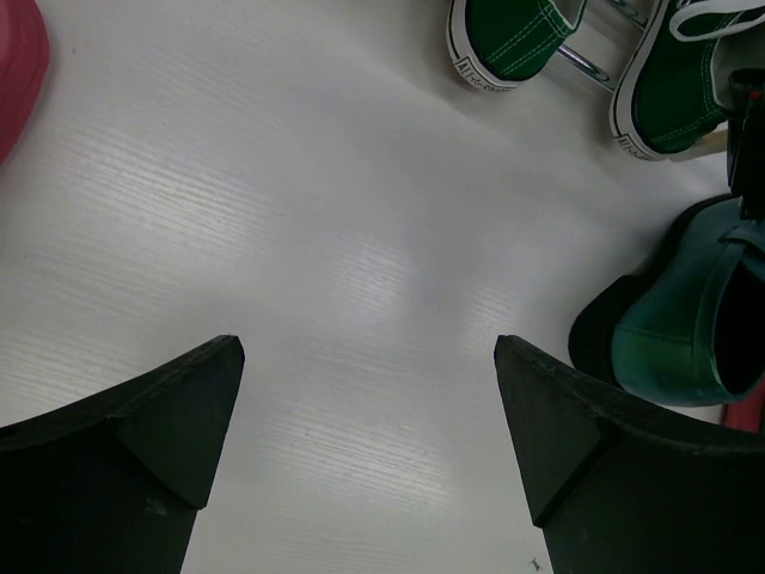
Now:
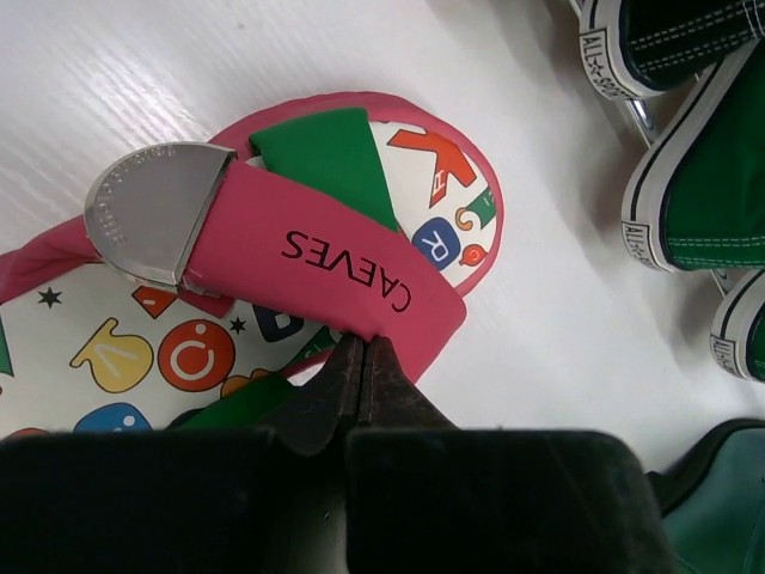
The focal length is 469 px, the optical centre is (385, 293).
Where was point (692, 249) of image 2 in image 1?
[508, 64]
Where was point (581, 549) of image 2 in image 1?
on the gripper
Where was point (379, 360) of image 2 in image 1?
on the gripper
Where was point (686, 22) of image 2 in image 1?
out of view
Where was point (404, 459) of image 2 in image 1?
on the gripper
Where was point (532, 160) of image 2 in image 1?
[367, 56]
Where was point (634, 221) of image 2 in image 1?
[463, 65]
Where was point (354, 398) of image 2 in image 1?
on the gripper
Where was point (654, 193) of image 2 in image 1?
[463, 33]
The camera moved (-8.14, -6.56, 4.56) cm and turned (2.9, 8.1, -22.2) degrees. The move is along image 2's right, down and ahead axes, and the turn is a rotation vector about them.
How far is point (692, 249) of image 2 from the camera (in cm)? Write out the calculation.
In image 1: (508, 64)
Lens distortion: small
Without the rotation = (508, 64) rotated by (-2.9, -8.1, 22.2) degrees = (507, 147)
Shift in x = 507 - 692 = -185 px
Pixels from centre = 507 - 385 = 122 px
Depth = (focal length · move right - pixels from centre · move ahead) / shift = (469 · (-8.14) - 122 · 4.56) / (-185) = (-3817.66 - 556.32) / (-185) = -4373.98 / (-185) = 23.6 cm
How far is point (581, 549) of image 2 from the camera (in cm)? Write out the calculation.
In image 1: it moves with the camera, so can't triangulate
Estimated depth ≈ 2.9 cm
